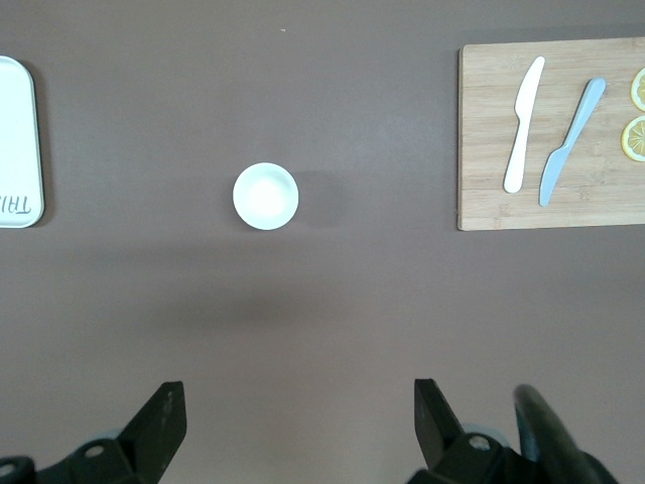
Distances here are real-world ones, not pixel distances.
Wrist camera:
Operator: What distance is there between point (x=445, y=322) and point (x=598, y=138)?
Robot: Straight-line distance, point (x=445, y=322) to point (x=598, y=138): 31.5 cm.
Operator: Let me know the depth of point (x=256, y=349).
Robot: The depth of point (x=256, y=349) is 56.1 cm.
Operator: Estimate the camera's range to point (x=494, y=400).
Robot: In camera coordinates, point (x=494, y=400) has a depth of 57.4 cm.
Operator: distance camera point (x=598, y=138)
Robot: Looking through the camera, point (x=598, y=138) is about 50.7 cm away.
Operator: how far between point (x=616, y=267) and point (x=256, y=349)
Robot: Going straight from point (x=616, y=267) to point (x=256, y=349) covers 52.4 cm.
